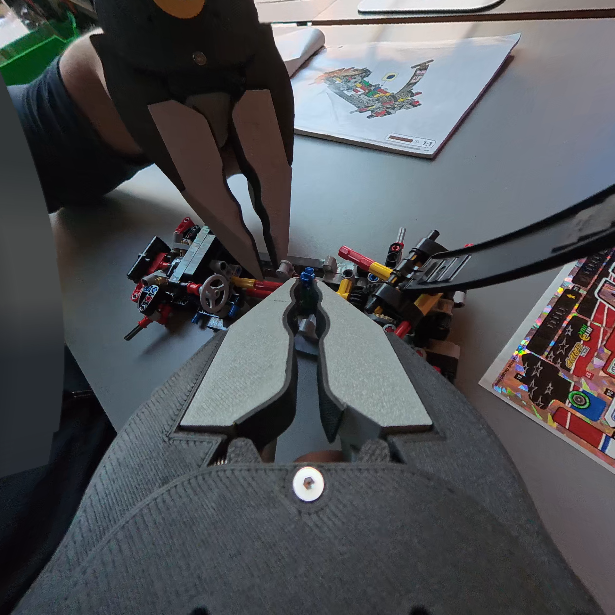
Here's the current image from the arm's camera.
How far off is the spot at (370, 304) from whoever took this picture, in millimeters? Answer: About 131 mm
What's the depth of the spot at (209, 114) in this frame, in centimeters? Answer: About 14.7 cm
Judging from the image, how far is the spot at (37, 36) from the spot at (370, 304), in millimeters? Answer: About 983 mm
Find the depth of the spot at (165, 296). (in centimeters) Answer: About 20.0 cm
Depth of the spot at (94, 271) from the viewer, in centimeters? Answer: About 27.5 cm
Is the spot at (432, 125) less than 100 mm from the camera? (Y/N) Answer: N
